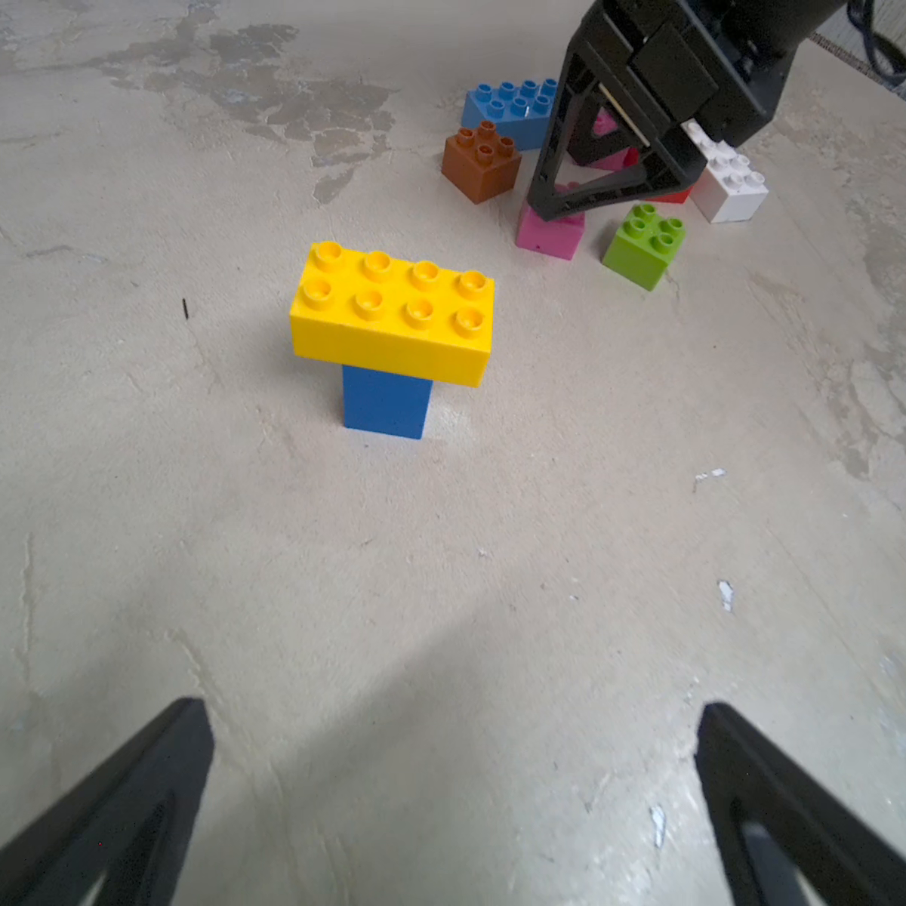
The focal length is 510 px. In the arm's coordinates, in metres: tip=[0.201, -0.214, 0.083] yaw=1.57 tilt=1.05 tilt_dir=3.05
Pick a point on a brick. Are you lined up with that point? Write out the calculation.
Brick: at (479, 155)
Where the gripper would land, going straight down: (425, 749)
Gap right in the image ≈ 0.017 m
Gap up in the image ≈ 0.251 m
Image right, in the arm's axes = (cos(yaw), sin(yaw)) = (cos(1.57), sin(1.57)) = (0.001, 1.000)
Image up, in the arm's axes = (-sin(yaw), cos(yaw)) = (-1.000, 0.001)
Move = gap right · image right + gap up · image up = 0.017 · (0.001, 1.000) + 0.251 · (-1.000, 0.001) = (-0.251, 0.017) m
Goal = tip + move = (0.201, -0.214) + (-0.251, 0.017) = (-0.050, -0.197) m
Length of the move = √((-0.251)² + 0.017²) = 0.252 m
Lined up (within 0.02 m)? 0.252 ≥ 0.02, so no
